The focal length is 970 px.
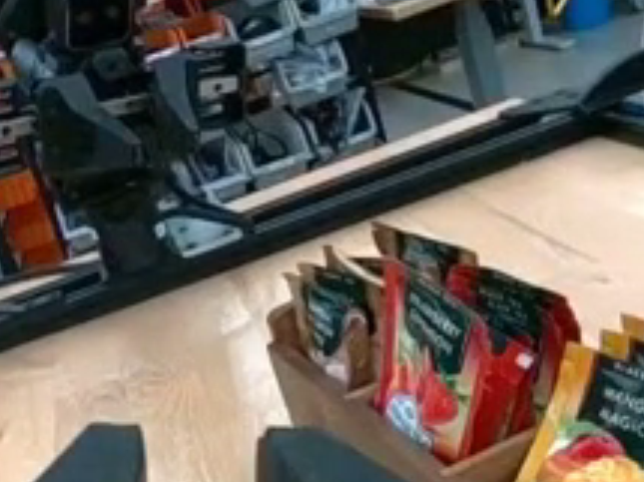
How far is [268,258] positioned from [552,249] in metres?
0.209

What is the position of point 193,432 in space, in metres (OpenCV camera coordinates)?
(-0.068, 0.102, 0.507)

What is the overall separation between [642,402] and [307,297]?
0.178m

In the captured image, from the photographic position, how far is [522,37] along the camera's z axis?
3.981 m

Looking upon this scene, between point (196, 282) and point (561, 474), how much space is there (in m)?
0.433

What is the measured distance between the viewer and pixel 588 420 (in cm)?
33.7

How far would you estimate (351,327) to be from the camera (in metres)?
0.425

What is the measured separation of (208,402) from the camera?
1.761 feet

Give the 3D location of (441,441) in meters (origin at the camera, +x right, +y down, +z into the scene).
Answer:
(0.042, 0.074, 0.369)

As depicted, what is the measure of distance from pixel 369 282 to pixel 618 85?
1.474ft

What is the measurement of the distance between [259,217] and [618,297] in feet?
1.093

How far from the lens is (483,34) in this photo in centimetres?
274.6

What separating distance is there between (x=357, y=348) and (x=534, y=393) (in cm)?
8.8

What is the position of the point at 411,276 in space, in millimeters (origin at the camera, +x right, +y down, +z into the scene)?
(33, 15, 403)

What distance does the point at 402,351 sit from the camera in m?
0.395

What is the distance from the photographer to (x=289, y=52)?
7.747ft

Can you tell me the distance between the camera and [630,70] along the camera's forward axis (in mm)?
804

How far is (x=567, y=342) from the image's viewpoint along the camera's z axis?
36.5 centimetres
